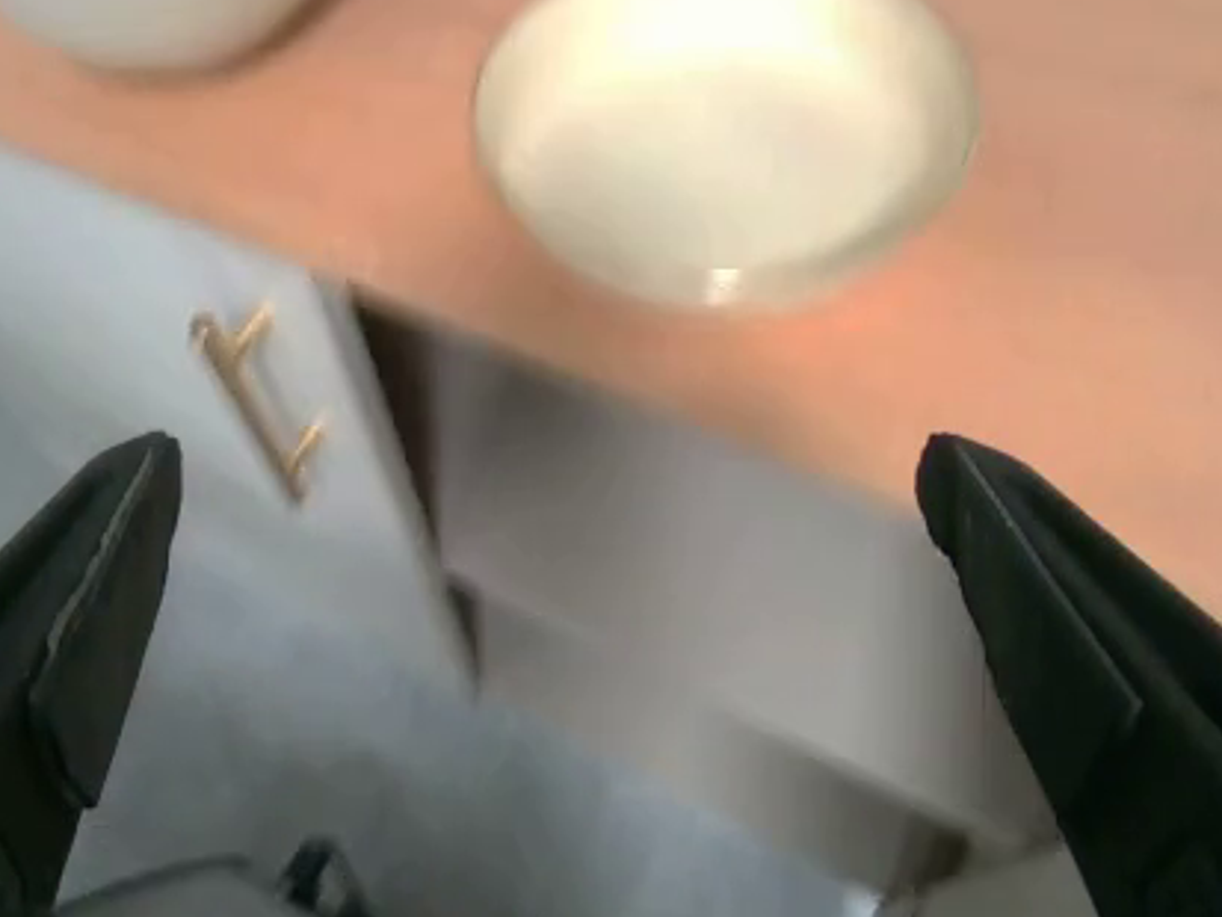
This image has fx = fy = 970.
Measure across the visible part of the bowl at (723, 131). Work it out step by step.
Real size ≈ 16.2 cm
Edge pixels: (474, 131), (974, 131)
Size in pixels = 974 - 474 = 500 px
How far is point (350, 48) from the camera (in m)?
0.380
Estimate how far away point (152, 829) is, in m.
0.995
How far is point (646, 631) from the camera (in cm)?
63.7
